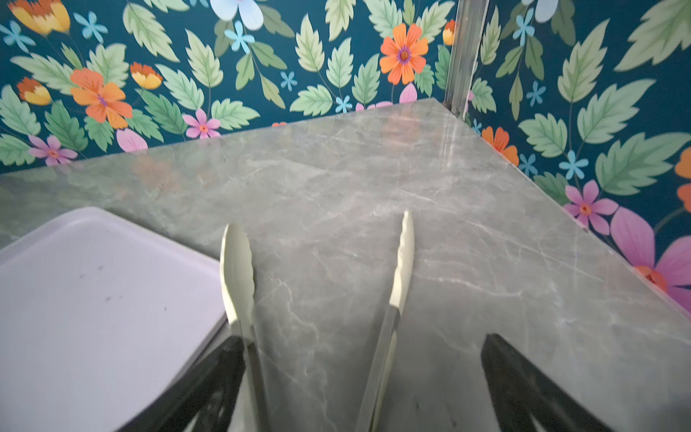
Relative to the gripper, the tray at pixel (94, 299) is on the left.
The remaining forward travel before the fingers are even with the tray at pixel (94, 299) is 9.4 centimeters.
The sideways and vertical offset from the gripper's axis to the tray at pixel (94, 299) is 22.9 centimeters to the left and 7.2 centimeters down.
